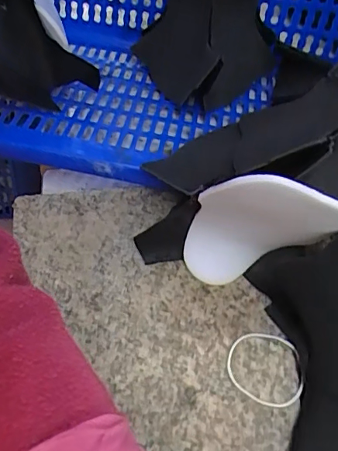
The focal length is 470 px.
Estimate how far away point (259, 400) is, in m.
0.33
